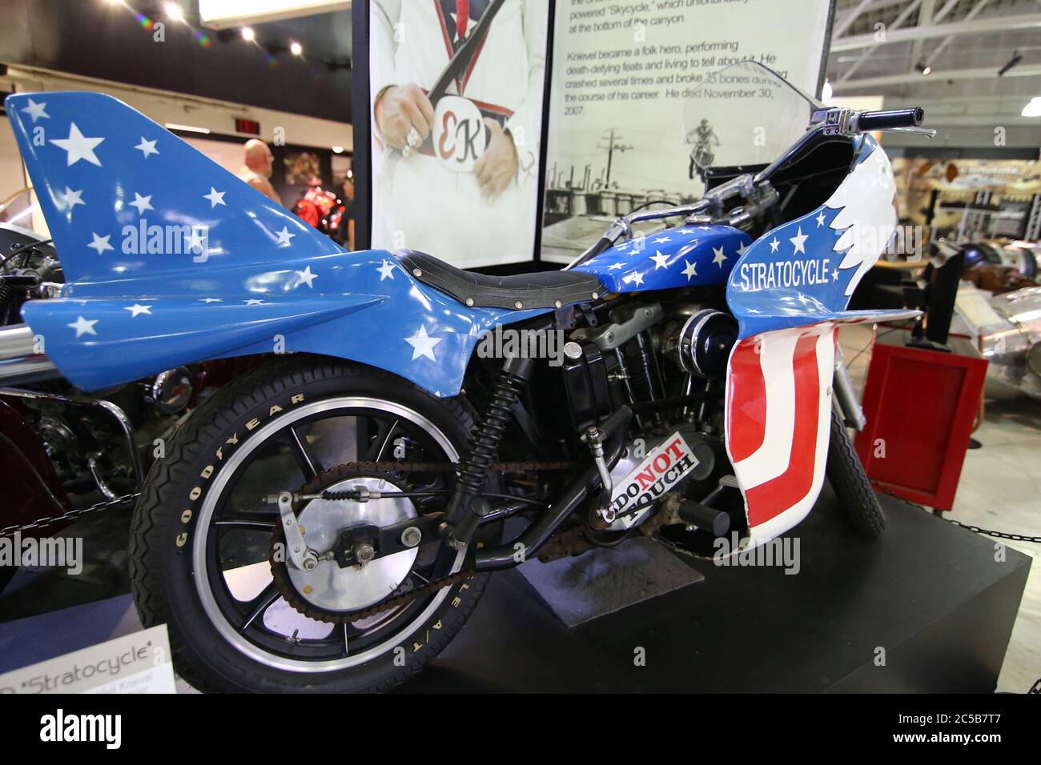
(1) For the blue tail fin and the black display platform, whose distance to the camera is larger?
Solution: black display platform
(2) distance camera the front fork
Give it in m. Number only.
Solution: 1.92
(3) Quick one: depth of the black tire at pixel column 180, row 523, in m? Number only.
Solution: 1.16
(4) How far into the scene is the spoked wheel rim, counting from the camera, in m? Number only.
Solution: 1.30
(5) Please compute the straight-line distance between the blue tail fin at pixel column 142, row 196 and the black tire at pixel column 180, row 523. Give it in m. Number only.
Solution: 0.52
(6) Please tell me whether the spot at column 564, row 386 or the spot at column 239, row 246 is farther from the camera.
Solution: spot at column 564, row 386
(7) How far away from the viewer does the spot at column 696, row 436 sit, in m? Number only.
Solution: 1.57
(8) Length of the straight line joining the black display platform at pixel column 770, row 622 and the spot at column 564, row 386, in m? Number only.
Solution: 0.73
